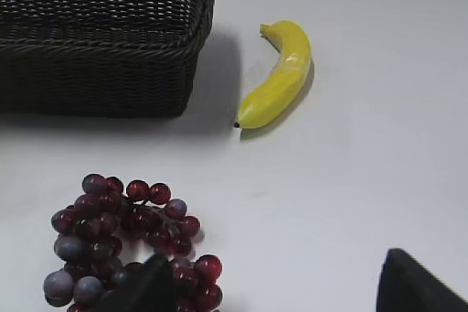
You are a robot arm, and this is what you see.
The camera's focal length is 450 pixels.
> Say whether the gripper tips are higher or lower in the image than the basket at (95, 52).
Lower.
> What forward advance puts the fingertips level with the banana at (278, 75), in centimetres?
About 37.4 cm.
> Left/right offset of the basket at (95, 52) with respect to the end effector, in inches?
Left: 5.6 in.
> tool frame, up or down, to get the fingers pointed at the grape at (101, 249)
Down.
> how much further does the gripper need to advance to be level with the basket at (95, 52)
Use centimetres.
About 27.9 cm.
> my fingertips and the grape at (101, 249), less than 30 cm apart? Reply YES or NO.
YES.
